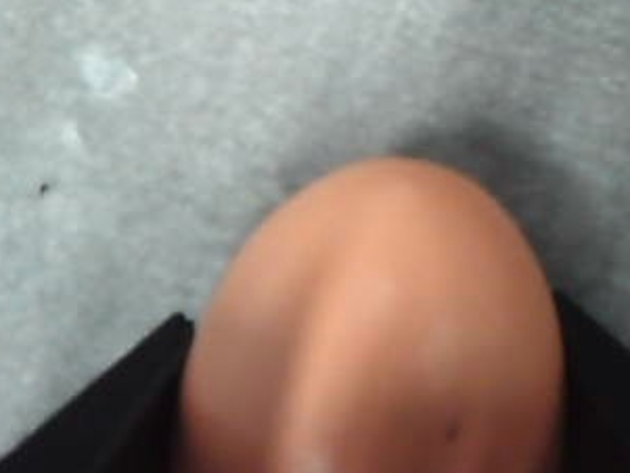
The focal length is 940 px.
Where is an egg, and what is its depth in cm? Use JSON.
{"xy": [371, 413], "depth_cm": 8.5}
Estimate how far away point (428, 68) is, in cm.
13.6
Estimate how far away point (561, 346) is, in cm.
10.3
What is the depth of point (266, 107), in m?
0.14
